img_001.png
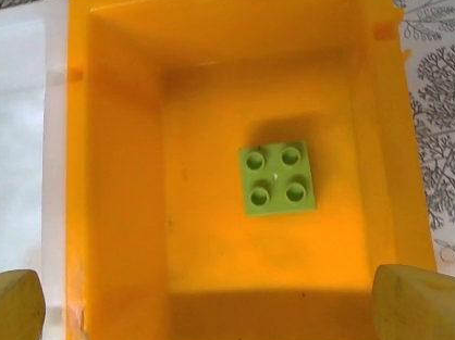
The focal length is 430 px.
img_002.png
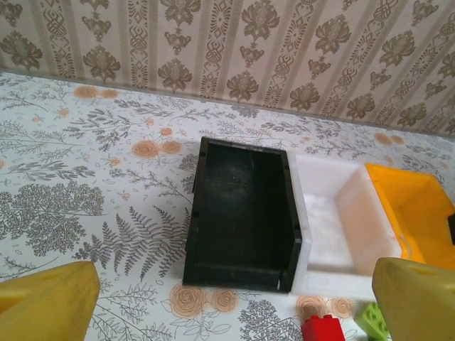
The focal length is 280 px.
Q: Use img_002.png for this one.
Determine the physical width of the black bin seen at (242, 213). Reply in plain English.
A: The width across the black bin seen at (242, 213) works out to 13.1 centimeters.
